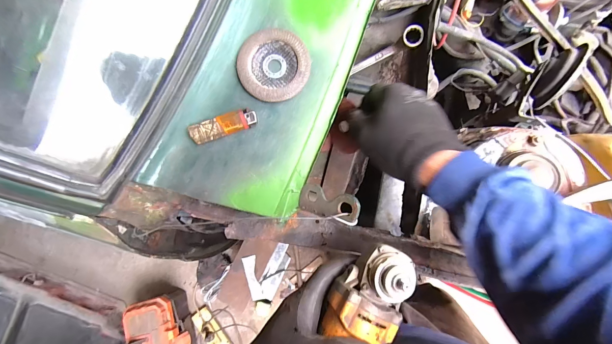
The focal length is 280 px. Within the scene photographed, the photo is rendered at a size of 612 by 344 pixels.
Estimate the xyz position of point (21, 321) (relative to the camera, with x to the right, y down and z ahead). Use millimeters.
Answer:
(-1193, 627, 1219)

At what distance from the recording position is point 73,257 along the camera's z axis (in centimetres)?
148.0

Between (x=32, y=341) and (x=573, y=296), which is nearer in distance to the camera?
(x=573, y=296)

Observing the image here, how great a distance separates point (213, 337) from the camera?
1.282 m

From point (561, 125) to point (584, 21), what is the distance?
23.2cm

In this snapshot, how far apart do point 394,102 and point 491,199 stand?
0.129 m

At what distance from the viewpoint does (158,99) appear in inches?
12.54

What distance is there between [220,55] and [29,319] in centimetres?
160.2

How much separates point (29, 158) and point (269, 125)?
0.244m

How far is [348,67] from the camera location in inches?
14.21

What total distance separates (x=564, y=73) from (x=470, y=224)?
316mm

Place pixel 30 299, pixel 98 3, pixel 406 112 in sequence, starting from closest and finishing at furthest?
pixel 406 112, pixel 98 3, pixel 30 299

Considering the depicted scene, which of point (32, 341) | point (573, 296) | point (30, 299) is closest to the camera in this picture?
point (573, 296)

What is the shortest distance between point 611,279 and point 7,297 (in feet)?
6.343

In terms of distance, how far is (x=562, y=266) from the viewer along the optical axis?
0.650ft

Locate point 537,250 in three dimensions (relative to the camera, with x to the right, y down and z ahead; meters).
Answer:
(0.172, 0.058, 0.209)

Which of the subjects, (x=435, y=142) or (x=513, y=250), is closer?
(x=513, y=250)

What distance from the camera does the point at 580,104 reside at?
0.594 metres

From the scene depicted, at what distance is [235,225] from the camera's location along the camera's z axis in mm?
370

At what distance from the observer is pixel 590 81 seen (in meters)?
0.462

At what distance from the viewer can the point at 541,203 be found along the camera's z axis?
0.221 metres

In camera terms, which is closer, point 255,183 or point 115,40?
point 255,183

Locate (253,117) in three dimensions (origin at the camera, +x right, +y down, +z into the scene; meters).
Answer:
(-0.061, -0.063, 0.330)
